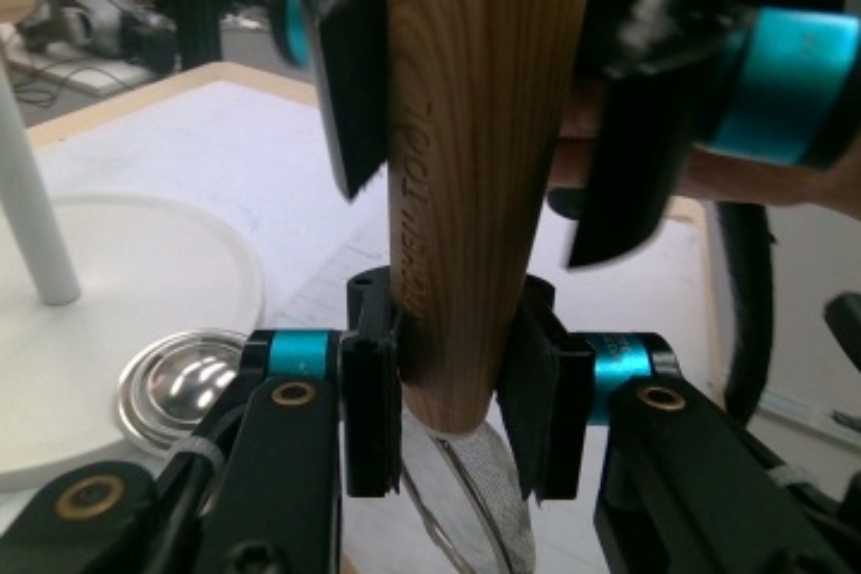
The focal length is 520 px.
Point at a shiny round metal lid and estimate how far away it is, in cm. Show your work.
Location: (180, 388)
Endpoints: (129, 433), (215, 330)
Apparent size = √((215 − 129)² + (433 − 330)²) = 134 px
Real size ≈ 6.2 cm
Distance = focal length × real size ÷ apparent size = 520 × 6.2 ÷ 134 = 24.1 cm
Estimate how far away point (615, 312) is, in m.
0.341
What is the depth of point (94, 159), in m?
0.402
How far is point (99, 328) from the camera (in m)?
0.259
